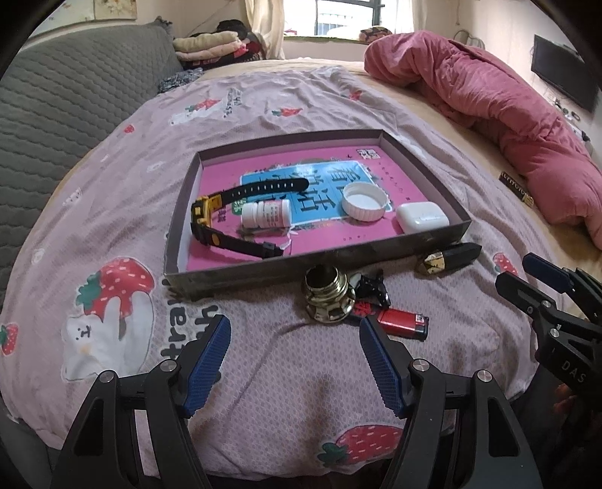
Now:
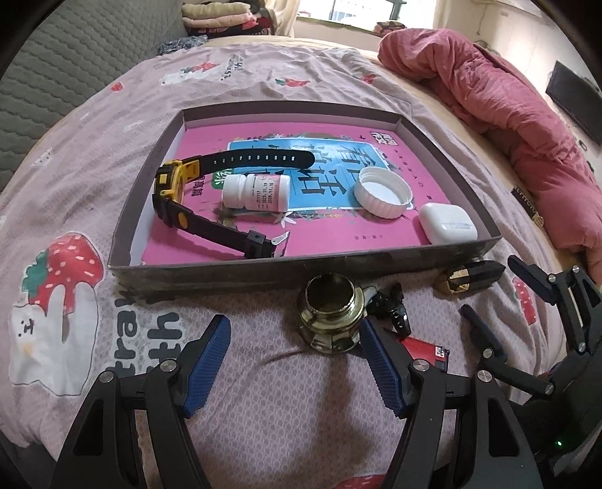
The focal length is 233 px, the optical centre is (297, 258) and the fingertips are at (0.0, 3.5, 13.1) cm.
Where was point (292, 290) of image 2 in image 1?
[299, 281]
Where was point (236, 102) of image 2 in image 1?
[241, 141]
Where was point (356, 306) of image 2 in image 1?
[341, 282]
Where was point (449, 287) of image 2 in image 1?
[426, 268]
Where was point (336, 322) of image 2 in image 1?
[327, 295]
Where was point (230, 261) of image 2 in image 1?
[251, 263]
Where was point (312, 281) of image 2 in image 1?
[309, 270]
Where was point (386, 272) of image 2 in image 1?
[370, 261]
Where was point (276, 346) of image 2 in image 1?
[289, 320]
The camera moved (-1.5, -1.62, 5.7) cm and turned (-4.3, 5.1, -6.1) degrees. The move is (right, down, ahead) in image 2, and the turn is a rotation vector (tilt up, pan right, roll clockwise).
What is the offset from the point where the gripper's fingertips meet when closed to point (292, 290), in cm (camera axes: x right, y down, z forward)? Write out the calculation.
Match in image 1: (299, 281)
Lens distortion: small
With the camera's turn undone = (299, 281) rotated by (4.3, -5.1, 6.1) degrees = (277, 262)
Disparity in y = 262 - 290 = -28 px
Pixels from centre = 262 - 258 = 4 px
Depth = (focal length × move down - pixels from centre × move ahead) / disparity = (233 × (-1.62) - 4 × 5.7) / (-28) = (-377.46 - 22.8) / (-28) = -400.26 / (-28) = 14.3 cm
Right of the camera = (x - centre x) × depth / focal length = (292 - 297) × 14.3 / 233 = -0.3 cm
Down from the camera = (y - centre y) × depth / focal length = (290 - 258) × 14.3 / 233 = 2.0 cm
From the fingertips = (right, down, depth) - fingertips = (-0.3, 2.0, 14.3) - (0.0, 3.5, 13.1) = (-0.3, -1.5, 1.2) cm
Between the fingers? no
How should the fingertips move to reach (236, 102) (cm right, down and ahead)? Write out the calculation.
Match in image 1: (241, 141)
Lens distortion: too large to triangulate
Depth by eye ≈ 23.0 cm
Right of the camera ≈ -7.4 cm
Down from the camera ≈ -18.9 cm
From the fingertips = (right, down, depth) - fingertips = (-7.4, -18.9, 23.0) - (0.0, 3.5, 13.1) = (-7.4, -22.4, 9.9) cm
Between the fingers? no
